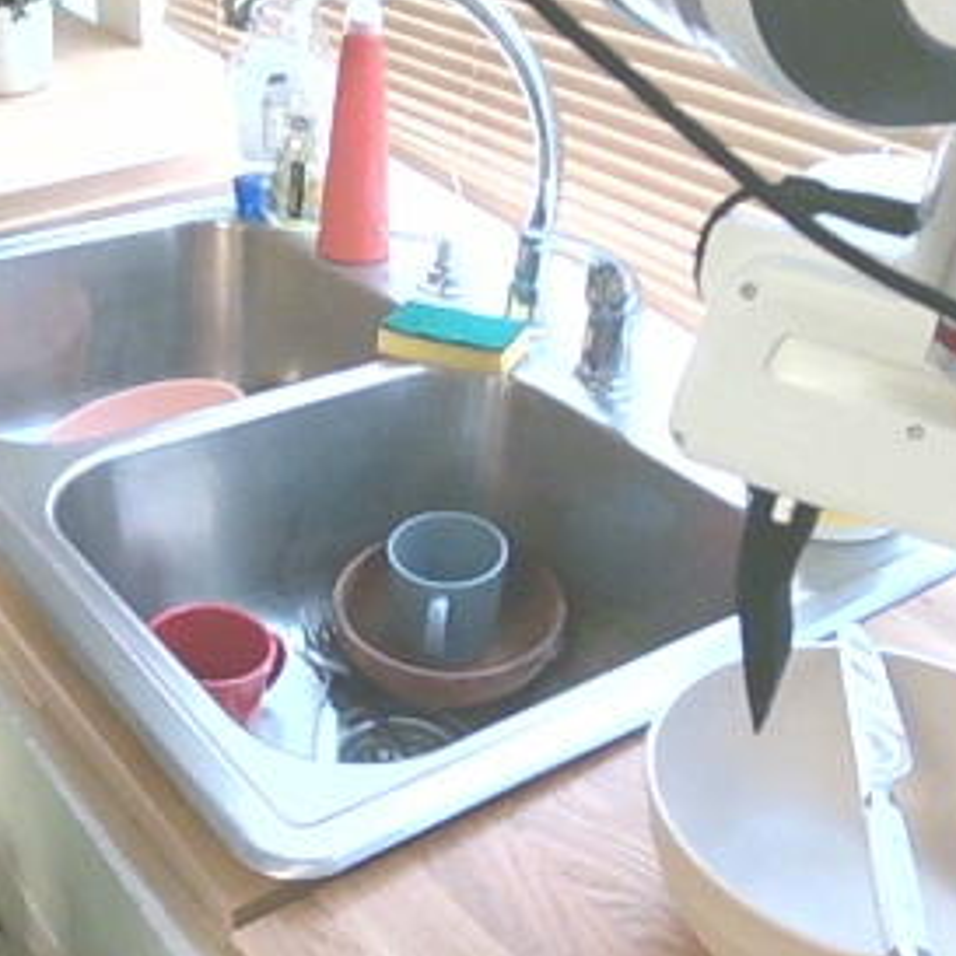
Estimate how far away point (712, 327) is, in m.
0.437
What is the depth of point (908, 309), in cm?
40.2
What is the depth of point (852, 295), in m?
0.409
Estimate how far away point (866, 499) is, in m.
0.436
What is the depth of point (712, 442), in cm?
45.5
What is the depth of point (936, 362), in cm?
40.7
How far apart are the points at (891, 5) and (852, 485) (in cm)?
17.9
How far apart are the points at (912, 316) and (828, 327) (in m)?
0.025
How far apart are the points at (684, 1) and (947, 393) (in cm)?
14.8
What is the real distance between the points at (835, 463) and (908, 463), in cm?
2.2
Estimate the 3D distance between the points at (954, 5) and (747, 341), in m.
0.152
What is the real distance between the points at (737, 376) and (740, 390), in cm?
0.5
